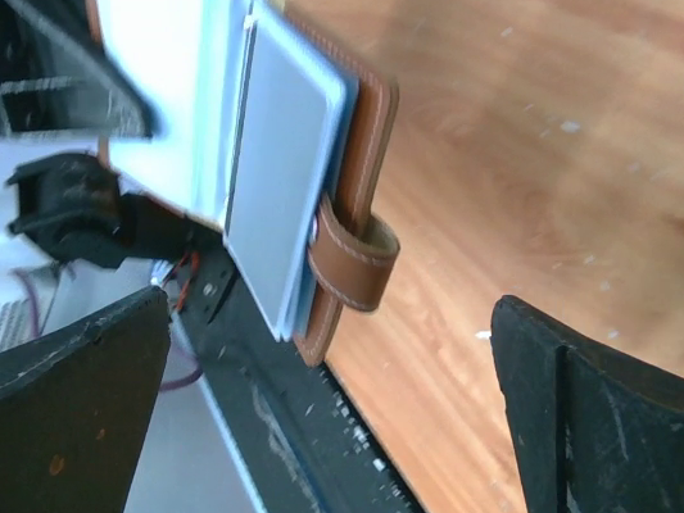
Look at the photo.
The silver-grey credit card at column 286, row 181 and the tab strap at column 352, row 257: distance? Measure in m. 0.034 m.
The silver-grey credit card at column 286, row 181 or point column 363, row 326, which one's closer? The silver-grey credit card at column 286, row 181.
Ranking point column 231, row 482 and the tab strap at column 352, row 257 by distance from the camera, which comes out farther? Point column 231, row 482.
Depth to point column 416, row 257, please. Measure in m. 0.331 m.
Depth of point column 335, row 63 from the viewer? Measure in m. 0.139 m.
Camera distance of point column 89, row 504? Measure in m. 0.106 m.
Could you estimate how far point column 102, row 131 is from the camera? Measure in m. 0.228 m.
